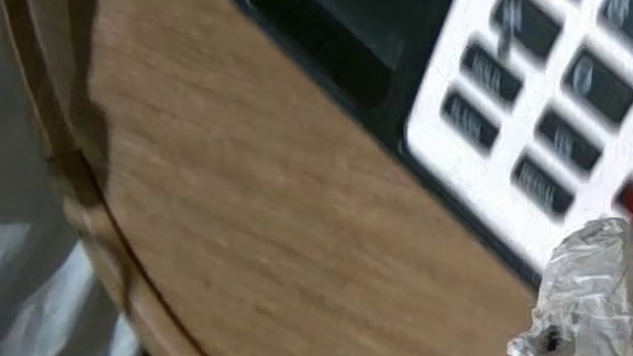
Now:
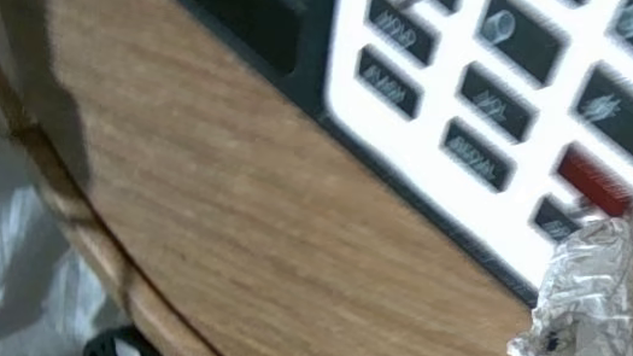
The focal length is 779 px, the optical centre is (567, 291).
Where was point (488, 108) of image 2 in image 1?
[561, 143]
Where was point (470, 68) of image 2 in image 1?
[550, 109]
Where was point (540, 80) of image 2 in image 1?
[614, 122]
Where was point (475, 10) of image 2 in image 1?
[564, 61]
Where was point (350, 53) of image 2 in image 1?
[439, 92]
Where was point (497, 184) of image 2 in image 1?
[558, 211]
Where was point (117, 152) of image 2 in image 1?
[158, 180]
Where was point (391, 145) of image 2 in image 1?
[462, 176]
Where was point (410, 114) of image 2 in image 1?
[487, 147]
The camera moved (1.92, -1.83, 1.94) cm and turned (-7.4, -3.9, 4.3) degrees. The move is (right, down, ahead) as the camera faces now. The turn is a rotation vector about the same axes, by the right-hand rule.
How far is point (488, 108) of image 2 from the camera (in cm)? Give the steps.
In image 1: (561, 143)
Lens distortion: small
Corrected for the turn = (561, 143) rotated by (7.4, 3.9, -4.3) degrees = (599, 34)
Disparity in x = 599 - 488 = 111 px
Pixels from centre = 599 - 567 = 32 px
Depth = (focal length * move right - pixels from centre * move ahead) / disparity = (779 * 1.92 - 32 * 1.94) / 111 = (1495.68 - 62.08) / 111 = 1433.6 / 111 = 12.9 cm
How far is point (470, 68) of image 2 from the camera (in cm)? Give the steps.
In image 1: (550, 109)
Lens distortion: small
Corrected for the turn = (550, 109) rotated by (7.4, 3.9, -4.3) degrees = (585, -1)
Disparity in x = 585 - 470 = 115 px
Pixels from centre = 585 - 567 = 18 px
Depth = (focal length * move right - pixels from centre * move ahead) / disparity = (779 * 1.92 - 18 * 1.94) / 115 = (1495.68 - 34.92) / 115 = 1460.76 / 115 = 12.7 cm
